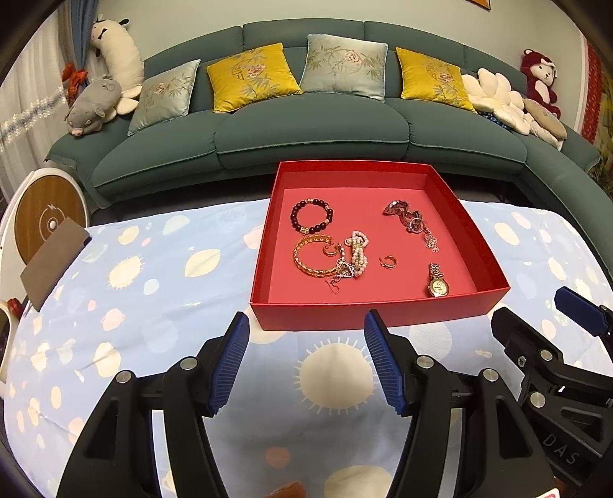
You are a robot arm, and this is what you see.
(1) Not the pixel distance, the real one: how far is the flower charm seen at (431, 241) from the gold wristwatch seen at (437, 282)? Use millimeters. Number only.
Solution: 74
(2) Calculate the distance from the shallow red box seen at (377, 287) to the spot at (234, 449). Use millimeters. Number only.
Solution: 205
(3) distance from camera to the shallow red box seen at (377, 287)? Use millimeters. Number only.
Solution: 238
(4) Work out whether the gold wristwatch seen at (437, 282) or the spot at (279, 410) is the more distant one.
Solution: gold wristwatch seen at (437, 282)
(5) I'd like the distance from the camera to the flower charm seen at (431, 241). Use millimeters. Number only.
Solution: 272
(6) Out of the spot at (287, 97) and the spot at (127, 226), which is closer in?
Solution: spot at (127, 226)
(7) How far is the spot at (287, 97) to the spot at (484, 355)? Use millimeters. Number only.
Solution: 1113
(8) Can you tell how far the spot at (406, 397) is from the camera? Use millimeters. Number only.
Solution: 60
